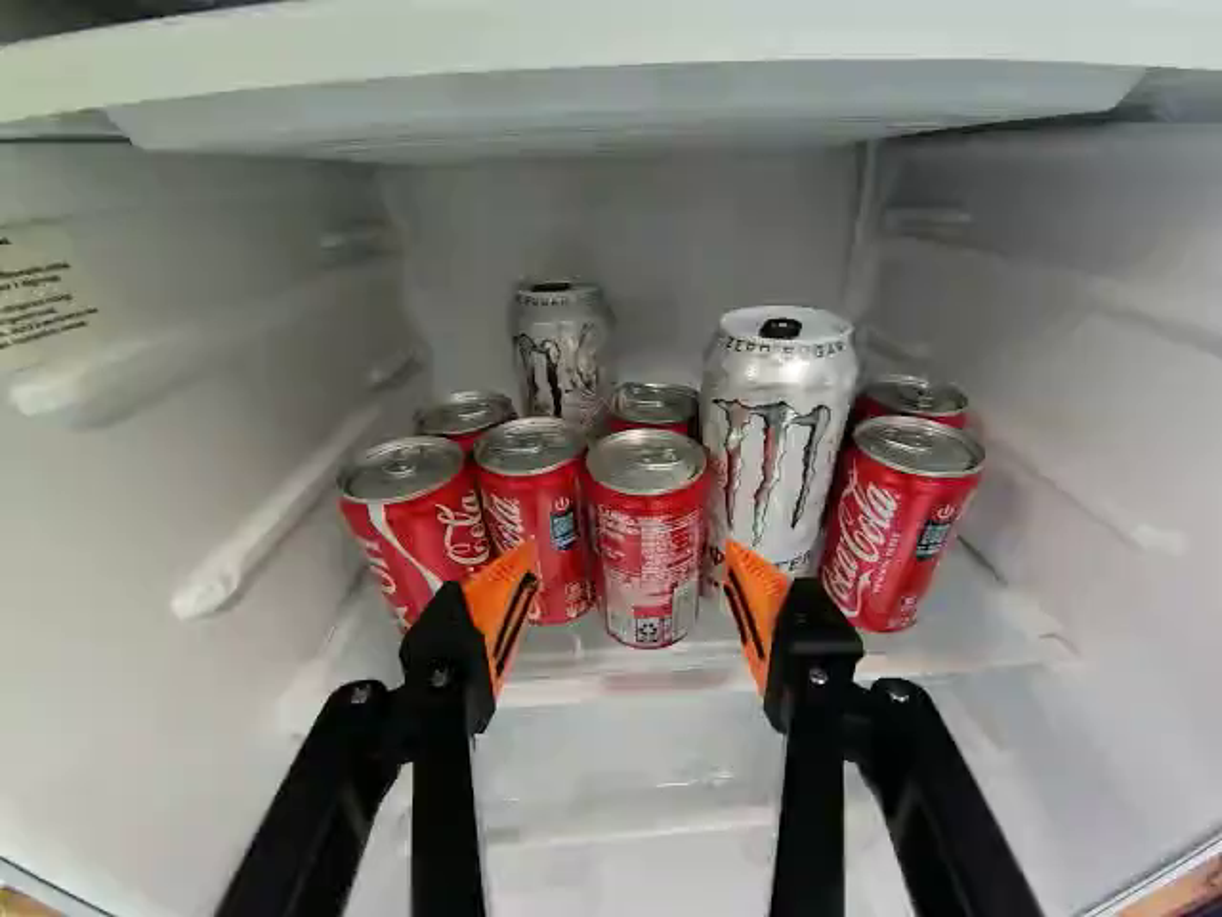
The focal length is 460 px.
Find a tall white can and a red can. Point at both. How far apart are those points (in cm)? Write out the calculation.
Tall white can: pixel (778, 442), depth ≈ 20.6 cm
Red can: pixel (648, 541), depth ≈ 19.2 cm
Difference in the image plane ≈ 7.3 cm
Depth difference = 20.6 - 19.2 = 1.4 cm
Distance = sqrt(difference in the image plane^2 + depth difference^2) = sqrt(7.3^2 + 1.4^2) = 7.4 cm
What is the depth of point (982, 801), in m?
0.09
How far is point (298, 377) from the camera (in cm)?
23.7
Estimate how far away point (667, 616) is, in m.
0.22
